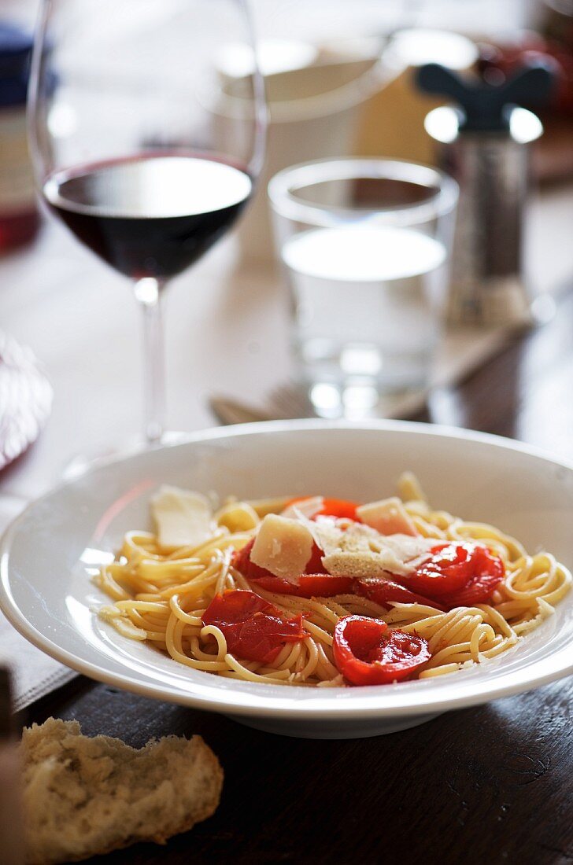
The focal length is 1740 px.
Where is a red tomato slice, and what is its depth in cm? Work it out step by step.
Pixel: (252, 625)
Endpoints: (208, 606), (295, 642)
Apparent size = √((295 - 208)² + (642 - 606)²) = 94 px
True size ≈ 3.1 cm
Depth = focal length · true size / apparent size = 1740 · 3.1 / 94 = 57.4 cm
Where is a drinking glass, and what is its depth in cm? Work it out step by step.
Pixel: (364, 277)
Endpoints: (362, 158), (364, 415)
Apparent size = √((364 - 362)² + (415 - 158)²) = 257 px
True size ≈ 11.6 cm
Depth = focal length · true size / apparent size = 1740 · 11.6 / 257 = 78.5 cm
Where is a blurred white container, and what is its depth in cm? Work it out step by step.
Pixel: (297, 123)
Endpoints: (241, 251), (365, 40)
Apparent size = √((365 - 241)² + (251 - 40)²) = 245 px
True size ≈ 13.3 cm
Depth = focal length · true size / apparent size = 1740 · 13.3 / 245 = 94.5 cm
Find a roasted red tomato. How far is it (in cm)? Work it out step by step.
Pixel: (457, 574)
Endpoints: (397, 580), (504, 568)
Apparent size = √((504 - 397)² + (580 - 568)²) = 108 px
True size ≈ 3.6 cm
Depth = focal length · true size / apparent size = 1740 · 3.6 / 108 = 58.0 cm
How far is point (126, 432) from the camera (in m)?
0.777
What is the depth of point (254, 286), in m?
0.946
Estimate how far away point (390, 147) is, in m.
1.048
